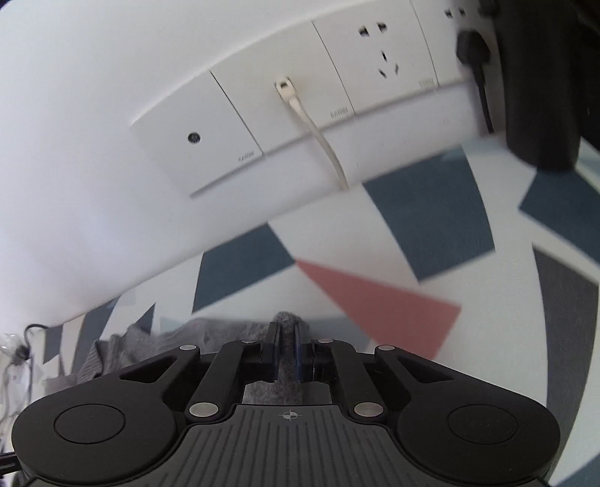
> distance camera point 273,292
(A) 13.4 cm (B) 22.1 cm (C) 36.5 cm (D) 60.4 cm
B
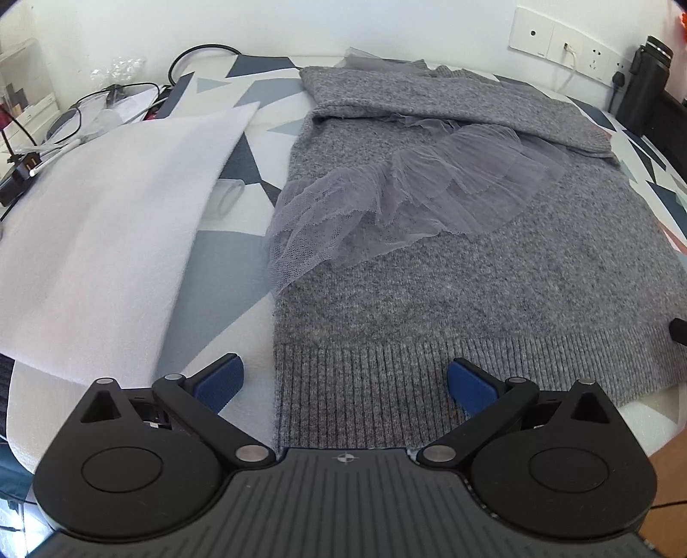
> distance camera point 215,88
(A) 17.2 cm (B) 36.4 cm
B
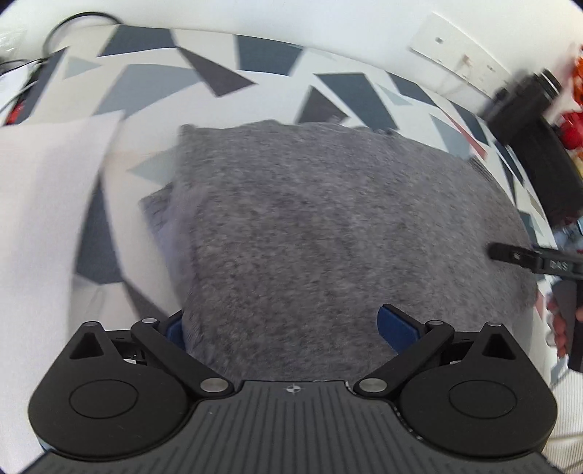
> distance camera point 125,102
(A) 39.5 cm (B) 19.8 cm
B
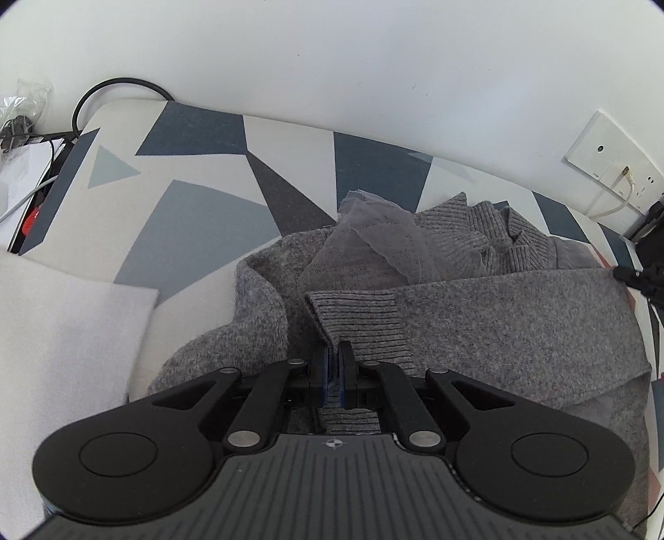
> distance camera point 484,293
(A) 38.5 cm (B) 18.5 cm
B
